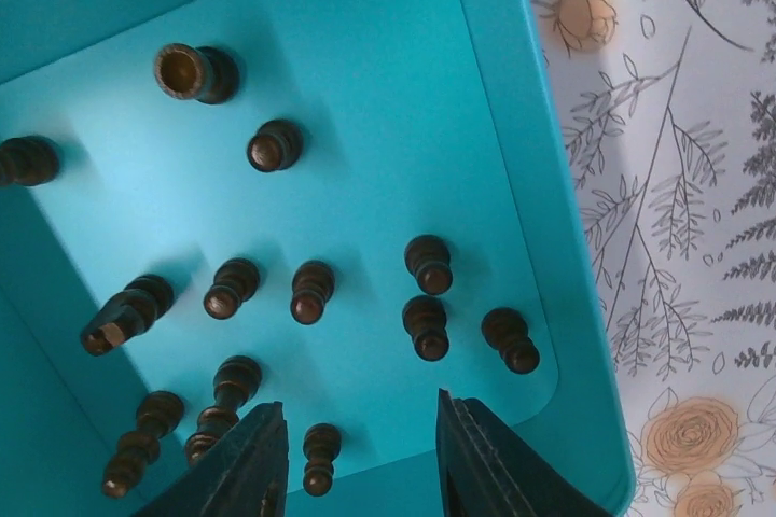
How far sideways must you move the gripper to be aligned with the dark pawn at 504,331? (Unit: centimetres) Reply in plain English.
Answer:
To line the gripper up with the dark pawn at 504,331, it needs to move 4.6 centimetres to the right.
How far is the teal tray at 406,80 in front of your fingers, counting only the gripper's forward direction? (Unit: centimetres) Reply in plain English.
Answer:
Only counting the approach direction, the teal tray at 406,80 is forward of the fingertip plane by 8.6 centimetres.
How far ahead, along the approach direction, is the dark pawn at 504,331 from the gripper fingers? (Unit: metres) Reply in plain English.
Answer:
The forward offset of the dark pawn at 504,331 from the gripper's fingertips along the tool axis is 0.067 metres.
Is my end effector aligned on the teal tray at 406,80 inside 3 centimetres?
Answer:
no
